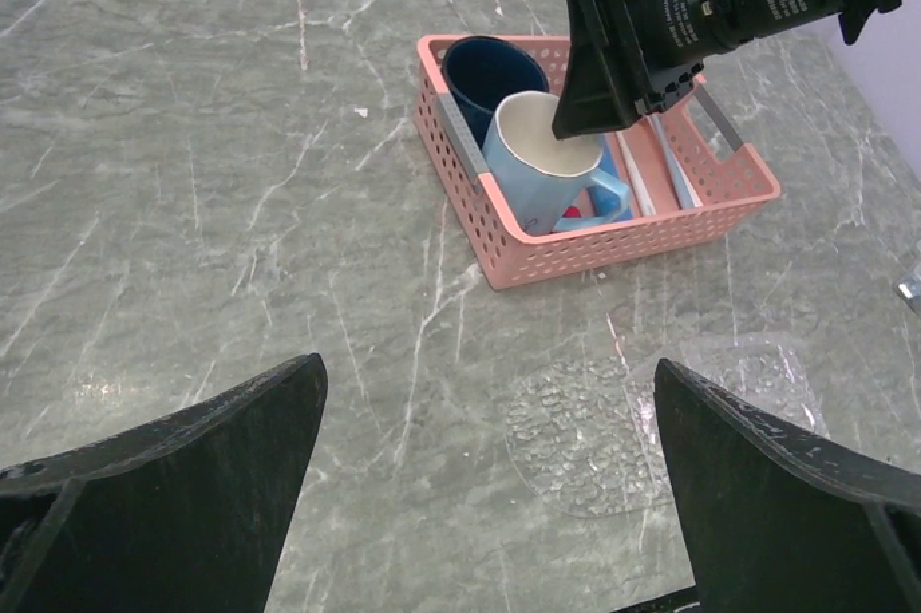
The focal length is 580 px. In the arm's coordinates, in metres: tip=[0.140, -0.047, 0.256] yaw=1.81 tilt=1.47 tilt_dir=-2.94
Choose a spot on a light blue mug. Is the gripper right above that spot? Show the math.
Light blue mug: at (546, 177)
Spot straight below the gripper: (351, 539)
Offset right in the image ≈ 0.080 m
Offset up in the image ≈ 0.220 m
Image right, in the arm's axes = (cos(yaw), sin(yaw)) = (cos(1.81), sin(1.81)) = (-0.237, 0.972)
Image up, in the arm's axes = (-sin(yaw), cos(yaw)) = (-0.972, -0.237)
Move = offset right × image right + offset up × image up = 0.080 × (-0.237, 0.972) + 0.220 × (-0.972, -0.237) = (-0.233, 0.026) m
New position = tip + move = (0.140, -0.047) + (-0.233, 0.026) = (-0.093, -0.021) m
Distance to move = √((-0.233)² + 0.026²) = 0.234 m
Lined up (within 0.02 m)? 0.234 ≥ 0.02, so no
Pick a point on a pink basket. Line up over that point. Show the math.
Pink basket: at (522, 258)
Spot straight below the gripper: (351, 539)
Offset right in the image ≈ 0.086 m
Offset up in the image ≈ 0.191 m
Image right, in the arm's axes = (cos(yaw), sin(yaw)) = (cos(1.81), sin(1.81)) = (-0.237, 0.972)
Image up, in the arm's axes = (-sin(yaw), cos(yaw)) = (-0.972, -0.237)
Move = offset right × image right + offset up × image up = 0.086 × (-0.237, 0.972) + 0.191 × (-0.972, -0.237) = (-0.206, 0.038) m
New position = tip + move = (0.140, -0.047) + (-0.206, 0.038) = (-0.066, -0.009) m
Distance to move = √((-0.206)² + 0.038²) = 0.209 m
Lined up already (within 0.02 m)? 0.209 ≥ 0.02, so no
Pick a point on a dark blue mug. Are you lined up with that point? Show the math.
Dark blue mug: at (490, 70)
Spot straight below the gripper: (351, 539)
Offset right in the image ≈ 0.048 m
Offset up in the image ≈ 0.371 m
Image right, in the arm's axes = (cos(yaw), sin(yaw)) = (cos(1.81), sin(1.81)) = (-0.237, 0.972)
Image up, in the arm's axes = (-sin(yaw), cos(yaw)) = (-0.972, -0.237)
Move = offset right × image right + offset up × image up = 0.048 × (-0.237, 0.972) + 0.371 × (-0.972, -0.237) = (-0.372, -0.041) m
New position = tip + move = (0.140, -0.047) + (-0.372, -0.041) = (-0.232, -0.088) m
Distance to move = √((-0.372)² + (-0.041)²) = 0.374 m
Lined up (within 0.02 m)? 0.374 ≥ 0.02, so no
